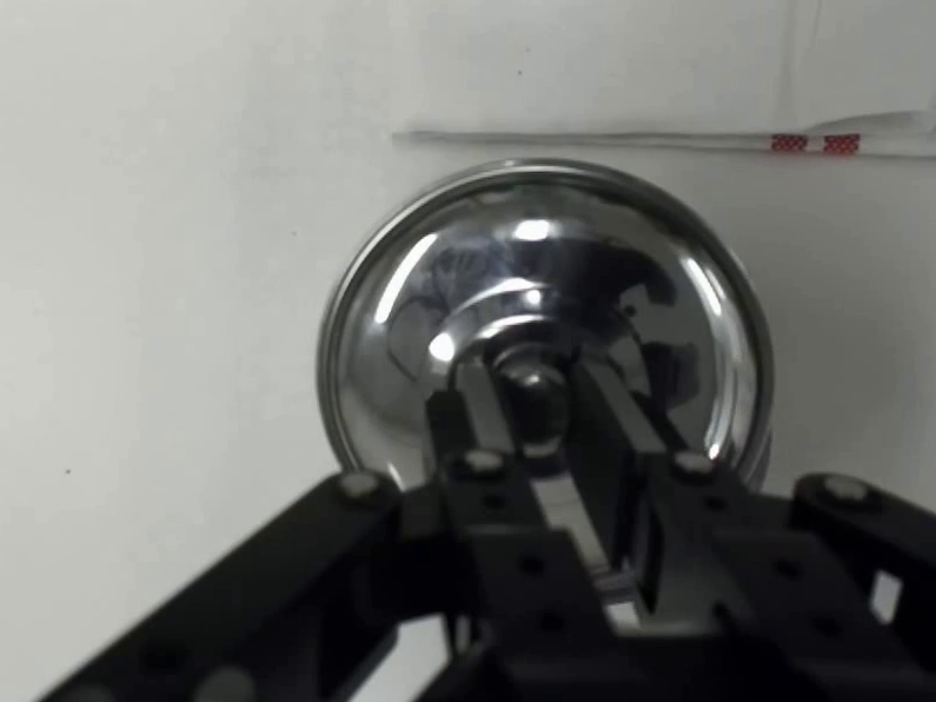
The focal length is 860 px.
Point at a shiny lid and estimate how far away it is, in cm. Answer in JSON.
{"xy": [548, 247], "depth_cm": 18.5}
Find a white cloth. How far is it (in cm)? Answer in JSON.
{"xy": [705, 24], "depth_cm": 25.3}
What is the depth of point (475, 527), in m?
0.111
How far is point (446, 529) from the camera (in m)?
0.120
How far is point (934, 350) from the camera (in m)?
0.264
